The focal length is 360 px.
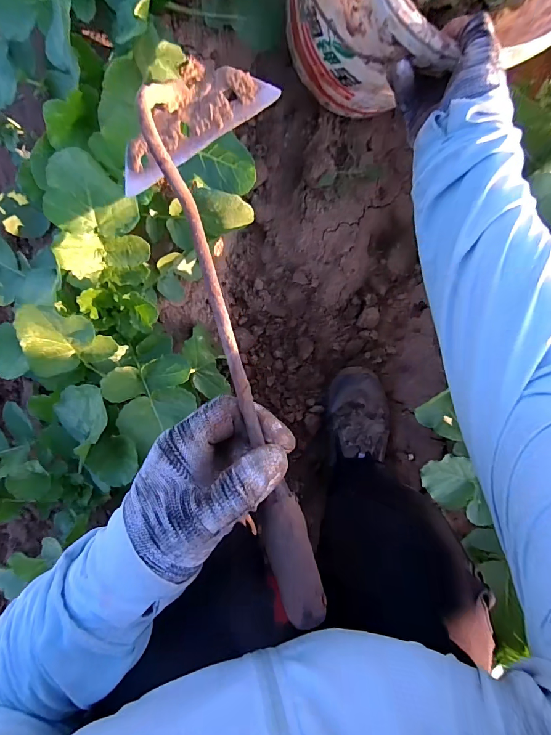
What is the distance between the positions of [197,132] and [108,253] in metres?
0.25

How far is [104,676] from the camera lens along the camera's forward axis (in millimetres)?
200

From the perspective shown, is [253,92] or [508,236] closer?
[253,92]

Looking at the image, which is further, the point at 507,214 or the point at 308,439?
the point at 308,439

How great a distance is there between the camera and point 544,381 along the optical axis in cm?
25.1

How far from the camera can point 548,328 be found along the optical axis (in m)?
0.26

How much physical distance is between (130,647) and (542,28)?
0.62m

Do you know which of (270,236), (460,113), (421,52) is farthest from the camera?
(270,236)

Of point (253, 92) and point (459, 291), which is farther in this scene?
point (459, 291)

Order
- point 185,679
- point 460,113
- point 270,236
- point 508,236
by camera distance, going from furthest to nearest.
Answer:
point 270,236 > point 460,113 > point 508,236 > point 185,679

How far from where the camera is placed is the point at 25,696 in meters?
0.20

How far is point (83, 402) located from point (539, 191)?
593 millimetres

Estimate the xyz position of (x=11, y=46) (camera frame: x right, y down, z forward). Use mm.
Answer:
(-324, -389, 430)

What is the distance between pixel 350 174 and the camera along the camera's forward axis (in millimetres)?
587

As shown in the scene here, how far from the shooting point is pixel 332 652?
0.685 ft

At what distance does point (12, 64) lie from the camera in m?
0.43

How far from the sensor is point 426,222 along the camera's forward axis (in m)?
0.34

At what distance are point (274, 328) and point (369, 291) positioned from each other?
6.79 inches

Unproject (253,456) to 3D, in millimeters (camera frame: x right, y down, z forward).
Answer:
(-13, 47, 184)

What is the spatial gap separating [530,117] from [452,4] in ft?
0.51

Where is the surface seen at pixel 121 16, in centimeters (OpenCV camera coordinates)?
(-16.8, -37.3, 39.1)

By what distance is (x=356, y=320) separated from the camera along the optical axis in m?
0.66

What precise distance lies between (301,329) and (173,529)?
49.3cm
